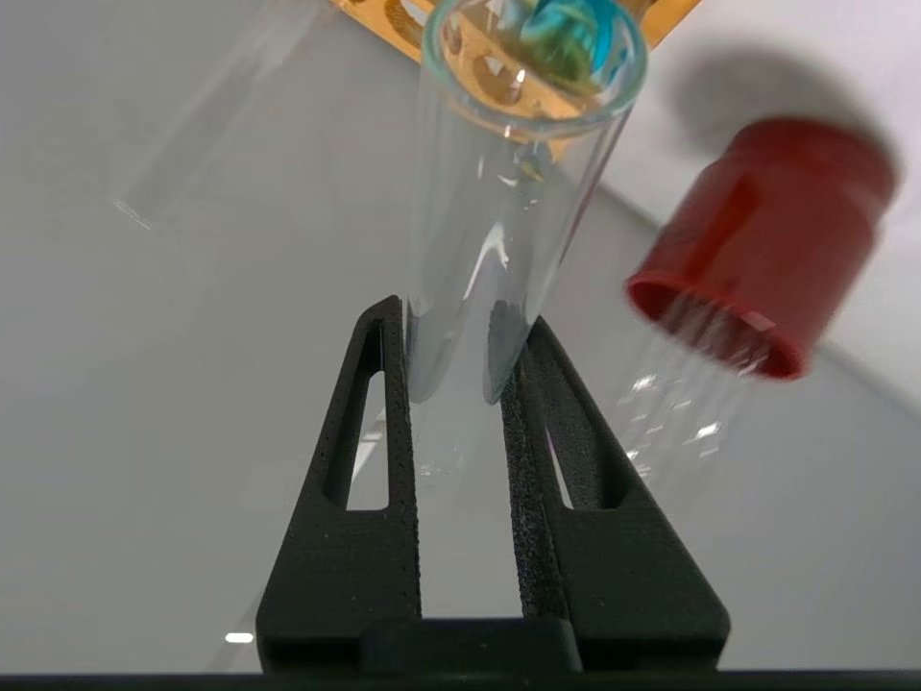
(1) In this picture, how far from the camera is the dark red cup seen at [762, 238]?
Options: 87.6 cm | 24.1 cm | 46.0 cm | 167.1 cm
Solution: 24.1 cm
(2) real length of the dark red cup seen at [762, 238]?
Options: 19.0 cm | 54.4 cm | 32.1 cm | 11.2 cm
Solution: 11.2 cm
